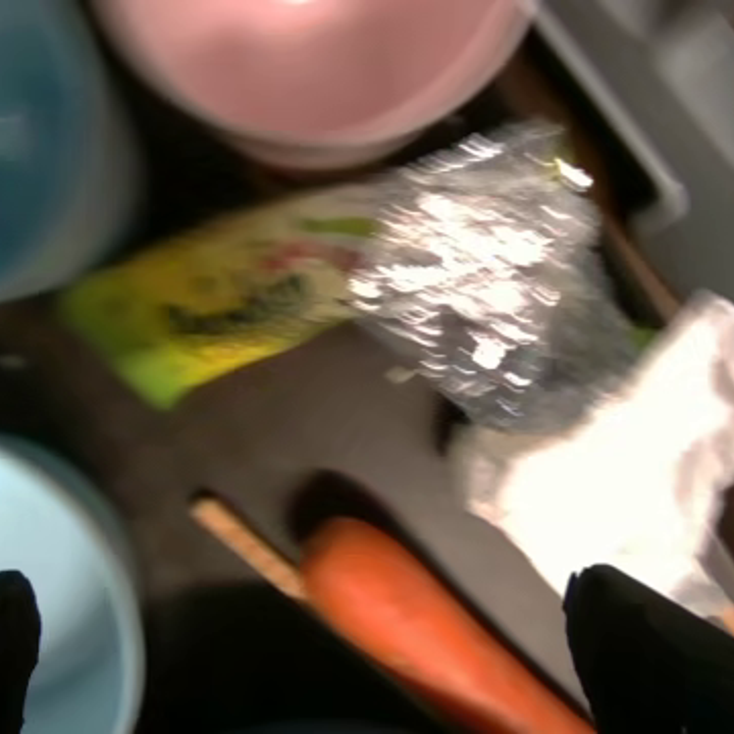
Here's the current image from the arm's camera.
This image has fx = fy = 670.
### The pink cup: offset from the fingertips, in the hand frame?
0.2 inches right / 2.5 inches up / 5.5 inches forward

